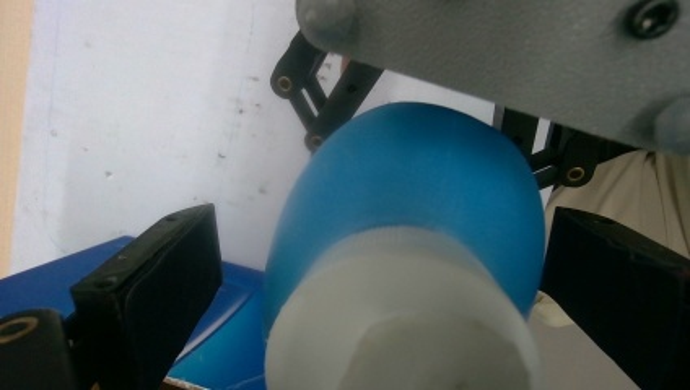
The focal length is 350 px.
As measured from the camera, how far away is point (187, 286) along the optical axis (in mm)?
97

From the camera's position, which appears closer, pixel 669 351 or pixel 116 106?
pixel 669 351

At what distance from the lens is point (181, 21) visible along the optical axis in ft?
1.044

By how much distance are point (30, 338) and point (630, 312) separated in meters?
0.125

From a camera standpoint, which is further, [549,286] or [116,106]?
[116,106]

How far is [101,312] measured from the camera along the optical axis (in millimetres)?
70

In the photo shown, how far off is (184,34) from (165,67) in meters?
0.035

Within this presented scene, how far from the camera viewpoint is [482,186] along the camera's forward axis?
8.1 centimetres

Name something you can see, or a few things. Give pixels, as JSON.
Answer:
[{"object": "white cap", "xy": [399, 324]}]

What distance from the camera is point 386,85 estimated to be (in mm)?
317

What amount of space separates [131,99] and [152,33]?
0.213 feet

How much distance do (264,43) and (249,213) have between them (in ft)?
0.522

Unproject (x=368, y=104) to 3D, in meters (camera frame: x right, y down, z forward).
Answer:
(0.021, -0.082, 0.320)

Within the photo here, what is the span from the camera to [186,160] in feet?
1.117

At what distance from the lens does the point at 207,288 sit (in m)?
0.109

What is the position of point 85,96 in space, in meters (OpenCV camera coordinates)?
(-0.250, -0.095, 0.336)

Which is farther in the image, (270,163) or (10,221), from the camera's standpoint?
(10,221)

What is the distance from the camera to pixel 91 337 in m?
0.071
